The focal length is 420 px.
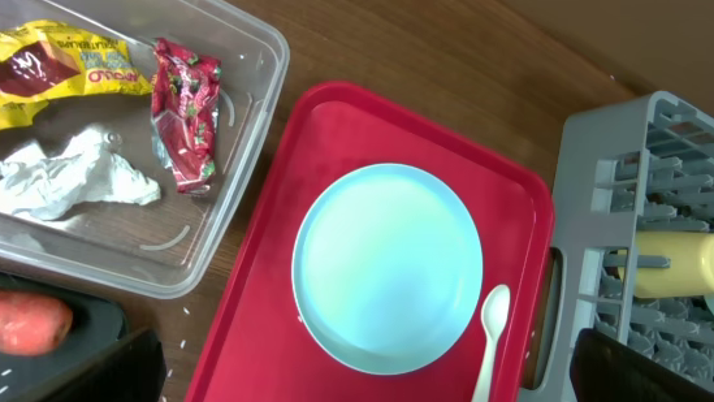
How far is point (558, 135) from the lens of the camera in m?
0.490

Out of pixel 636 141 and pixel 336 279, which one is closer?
pixel 336 279

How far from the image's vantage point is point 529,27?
491 millimetres

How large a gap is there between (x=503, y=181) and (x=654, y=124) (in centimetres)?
17.8

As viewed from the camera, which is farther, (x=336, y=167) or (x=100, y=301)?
(x=336, y=167)

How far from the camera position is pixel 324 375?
363 mm

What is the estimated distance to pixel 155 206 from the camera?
33.5cm

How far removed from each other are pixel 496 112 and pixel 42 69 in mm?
402

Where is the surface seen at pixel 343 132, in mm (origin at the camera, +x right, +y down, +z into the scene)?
(-12, -64, 394)

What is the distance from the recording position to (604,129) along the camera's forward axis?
0.444 m

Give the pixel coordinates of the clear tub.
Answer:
[247,161]

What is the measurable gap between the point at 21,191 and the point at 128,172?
6.8cm

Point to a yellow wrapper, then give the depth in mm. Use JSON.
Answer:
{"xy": [44, 72], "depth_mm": 276}

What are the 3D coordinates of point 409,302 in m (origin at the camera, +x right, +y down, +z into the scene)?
(0.049, 0.095, 0.395)

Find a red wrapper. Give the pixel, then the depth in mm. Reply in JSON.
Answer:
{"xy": [187, 115], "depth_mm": 332}

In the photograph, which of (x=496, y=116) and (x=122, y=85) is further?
(x=496, y=116)

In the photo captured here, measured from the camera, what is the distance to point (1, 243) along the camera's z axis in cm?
22.8

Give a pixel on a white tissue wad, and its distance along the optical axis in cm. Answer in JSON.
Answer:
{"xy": [72, 180], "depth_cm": 30.3}

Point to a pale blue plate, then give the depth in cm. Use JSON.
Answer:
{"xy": [388, 266], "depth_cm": 39.2}

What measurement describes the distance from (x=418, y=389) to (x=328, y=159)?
0.753 feet

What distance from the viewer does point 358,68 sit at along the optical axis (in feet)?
1.343

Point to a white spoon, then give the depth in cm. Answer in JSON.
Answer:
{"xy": [488, 349], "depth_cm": 41.3}

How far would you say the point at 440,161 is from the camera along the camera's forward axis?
42.6cm
